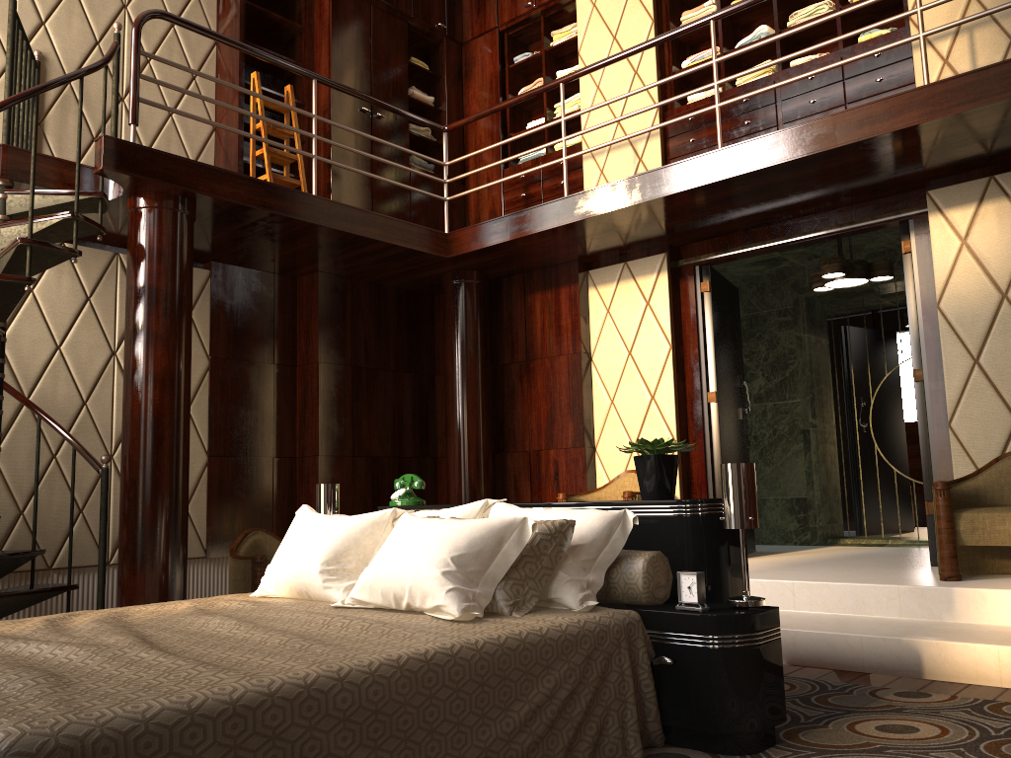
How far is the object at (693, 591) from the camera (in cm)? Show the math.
Edges: (692, 571), (692, 610)
Physical span ~ 10.7 cm
Span in pixels = 610 - 571 = 39 px
Focal length ~ 880 px
Depth = focal length * physical span / span in pixels = 880 * 10.7 / 39 = 241.4 cm
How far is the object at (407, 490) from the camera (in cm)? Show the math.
Edges: (389, 502), (425, 502)
Physical span ~ 15.1 cm
Span in pixels = 425 - 389 = 36 px
Depth = focal length * physical span / span in pixels = 880 * 15.1 / 36 = 369.1 cm
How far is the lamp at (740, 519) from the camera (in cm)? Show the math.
Edges: (738, 462), (747, 607)
Physical span ~ 40.3 cm
Span in pixels = sqrt((747 - 738)**2 + (607 - 462)**2) = 145 px
Depth = focal length * physical span / span in pixels = 880 * 40.3 / 145 = 244.6 cm
